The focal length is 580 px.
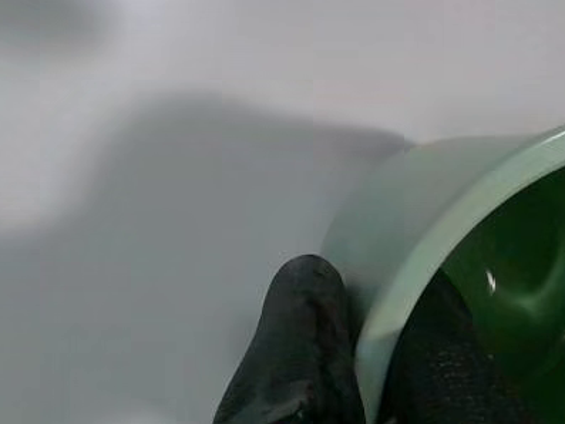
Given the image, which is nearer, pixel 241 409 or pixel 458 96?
pixel 241 409

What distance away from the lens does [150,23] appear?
0.472 feet

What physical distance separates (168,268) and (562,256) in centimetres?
10.3

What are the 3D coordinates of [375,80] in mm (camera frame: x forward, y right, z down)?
(154, 24, -35)

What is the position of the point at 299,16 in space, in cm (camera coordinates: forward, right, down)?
(15.1, 0.4, -5.0)

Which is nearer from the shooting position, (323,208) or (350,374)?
(350,374)

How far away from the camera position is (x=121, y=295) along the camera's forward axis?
0.141 metres

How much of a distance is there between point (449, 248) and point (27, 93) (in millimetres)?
109

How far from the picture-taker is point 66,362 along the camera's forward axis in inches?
5.48

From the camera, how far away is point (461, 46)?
0.159m

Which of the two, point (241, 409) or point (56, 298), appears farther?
point (56, 298)

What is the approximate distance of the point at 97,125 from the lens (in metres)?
0.141

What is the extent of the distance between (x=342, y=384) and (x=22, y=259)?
101mm

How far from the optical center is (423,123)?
0.156 meters

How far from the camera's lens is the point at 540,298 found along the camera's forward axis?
15.3 cm

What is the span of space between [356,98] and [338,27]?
0.062 ft

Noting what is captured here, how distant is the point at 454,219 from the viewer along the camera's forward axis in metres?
0.068

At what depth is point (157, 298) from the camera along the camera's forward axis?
0.469ft

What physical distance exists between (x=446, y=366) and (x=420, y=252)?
0.044ft

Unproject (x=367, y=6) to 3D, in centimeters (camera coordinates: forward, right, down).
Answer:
(15.5, 2.3, -5.4)
